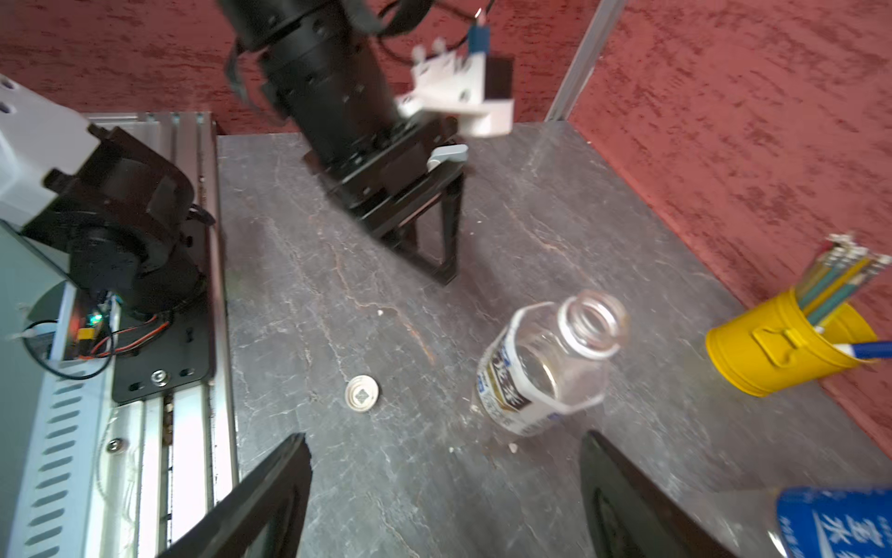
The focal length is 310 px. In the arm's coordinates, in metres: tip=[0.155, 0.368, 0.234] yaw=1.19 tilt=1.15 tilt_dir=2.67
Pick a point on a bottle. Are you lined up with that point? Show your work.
Bottle: at (543, 370)
Going straight down, the gripper lands at: (393, 510)
Error right in the picture ~ 0.072 m
Error up in the picture ~ 0.054 m
Picture right, in the arm's axes = (cos(yaw), sin(yaw)) = (cos(1.19), sin(1.19)) = (0.372, 0.928)
Picture up, in the arm's axes = (-sin(yaw), cos(yaw)) = (-0.928, 0.372)
Move = error right * picture right + error up * picture up = 0.072 * (0.372, 0.928) + 0.054 * (-0.928, 0.372) = (-0.023, 0.087) m
Target = tip + move = (0.155, 0.368) + (-0.023, 0.087) = (0.132, 0.455) m
Distance to move = sqrt((-0.023)**2 + 0.087**2) = 0.090 m
Lined up (within 0.02 m)? 0.090 >= 0.02, so no
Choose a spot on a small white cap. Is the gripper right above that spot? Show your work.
Small white cap: at (360, 394)
Going straight down, the gripper lands at: (393, 510)
Error right in the picture ~ -0.041 m
Error up in the picture ~ 0.087 m
Picture right, in the arm's axes = (cos(yaw), sin(yaw)) = (cos(1.19), sin(1.19)) = (0.372, 0.928)
Picture up, in the arm's axes = (-sin(yaw), cos(yaw)) = (-0.928, 0.372)
Move = error right * picture right + error up * picture up = -0.041 * (0.372, 0.928) + 0.087 * (-0.928, 0.372) = (-0.096, -0.006) m
Target = tip + move = (0.155, 0.368) + (-0.096, -0.006) = (0.059, 0.362) m
Distance to move = sqrt((-0.096)**2 + (-0.006)**2) = 0.096 m
Lined up (within 0.02 m)? 0.096 >= 0.02, so no
